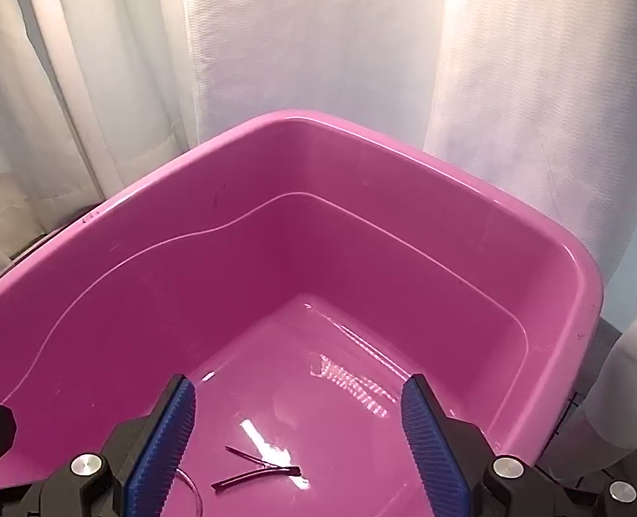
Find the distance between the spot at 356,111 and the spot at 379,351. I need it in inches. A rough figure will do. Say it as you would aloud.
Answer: Eight inches.
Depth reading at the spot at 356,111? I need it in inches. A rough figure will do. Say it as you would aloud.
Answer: Thirteen inches.
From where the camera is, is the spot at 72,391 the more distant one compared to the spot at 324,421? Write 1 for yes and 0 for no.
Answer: 0
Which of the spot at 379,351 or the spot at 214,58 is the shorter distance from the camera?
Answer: The spot at 214,58.
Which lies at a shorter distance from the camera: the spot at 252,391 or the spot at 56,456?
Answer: The spot at 56,456.
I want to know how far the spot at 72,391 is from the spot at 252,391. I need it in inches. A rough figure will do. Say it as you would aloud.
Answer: Six inches.
